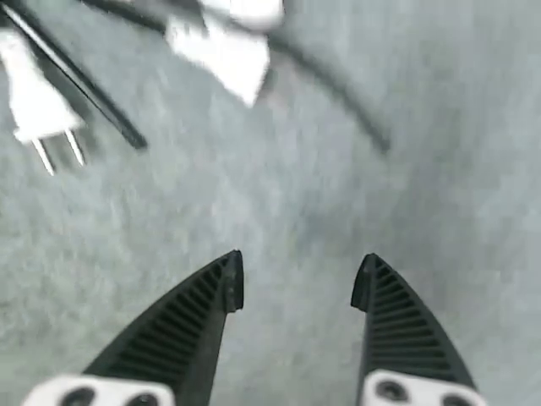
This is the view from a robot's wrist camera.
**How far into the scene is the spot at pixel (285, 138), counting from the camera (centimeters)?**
18.4 centimeters

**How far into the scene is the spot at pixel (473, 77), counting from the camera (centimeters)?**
19.6 centimeters

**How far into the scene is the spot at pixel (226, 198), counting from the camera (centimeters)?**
18.4 centimeters

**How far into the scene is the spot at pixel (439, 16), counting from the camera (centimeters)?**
18.5 centimeters

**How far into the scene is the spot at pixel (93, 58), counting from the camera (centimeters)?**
16.0 centimeters

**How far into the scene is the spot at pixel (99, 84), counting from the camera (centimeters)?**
16.3 centimeters

